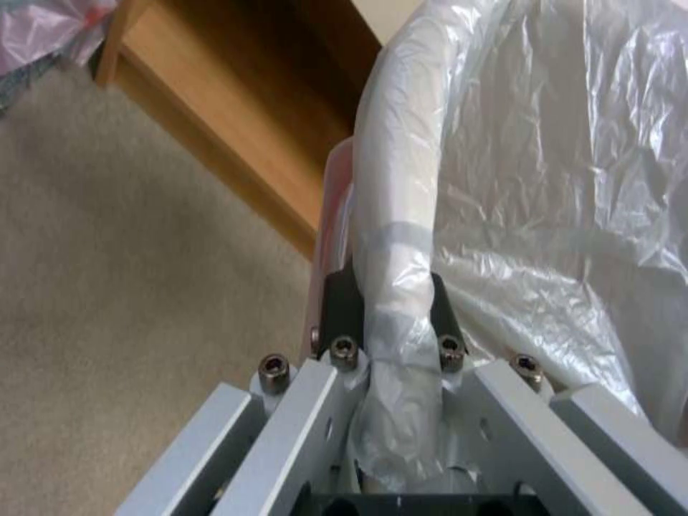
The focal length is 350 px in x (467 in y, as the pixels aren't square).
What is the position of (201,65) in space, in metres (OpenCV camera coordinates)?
(-0.173, -0.174, 0.420)

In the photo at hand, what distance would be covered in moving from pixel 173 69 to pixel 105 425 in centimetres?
28.6

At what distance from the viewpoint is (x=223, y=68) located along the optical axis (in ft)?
1.462

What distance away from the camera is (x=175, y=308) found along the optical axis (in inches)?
15.35

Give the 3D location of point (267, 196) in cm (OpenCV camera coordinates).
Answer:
(-10.4, -6.2, 47.2)

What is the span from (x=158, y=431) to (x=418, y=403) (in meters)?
0.347

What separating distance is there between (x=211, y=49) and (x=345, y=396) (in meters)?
0.446

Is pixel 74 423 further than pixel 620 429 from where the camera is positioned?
Yes

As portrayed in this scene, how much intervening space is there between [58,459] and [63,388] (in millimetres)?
44

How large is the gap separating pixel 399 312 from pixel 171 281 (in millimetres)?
365

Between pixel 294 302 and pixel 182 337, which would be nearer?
pixel 182 337

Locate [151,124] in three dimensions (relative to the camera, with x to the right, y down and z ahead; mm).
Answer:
(-231, -120, 417)

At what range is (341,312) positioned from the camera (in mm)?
112

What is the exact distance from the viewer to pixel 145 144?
40.8 cm

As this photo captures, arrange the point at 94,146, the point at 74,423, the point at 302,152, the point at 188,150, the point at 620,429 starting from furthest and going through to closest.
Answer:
the point at 302,152, the point at 188,150, the point at 94,146, the point at 74,423, the point at 620,429

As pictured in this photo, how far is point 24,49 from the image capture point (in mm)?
239

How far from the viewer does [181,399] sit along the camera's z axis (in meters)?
0.372

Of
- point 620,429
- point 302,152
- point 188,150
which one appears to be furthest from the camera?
point 302,152

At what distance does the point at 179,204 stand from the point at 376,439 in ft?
1.306

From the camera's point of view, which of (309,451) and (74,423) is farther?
(74,423)

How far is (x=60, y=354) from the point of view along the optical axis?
311mm

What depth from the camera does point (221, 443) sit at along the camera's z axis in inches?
2.93

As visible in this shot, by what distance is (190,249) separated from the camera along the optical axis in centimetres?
41.8
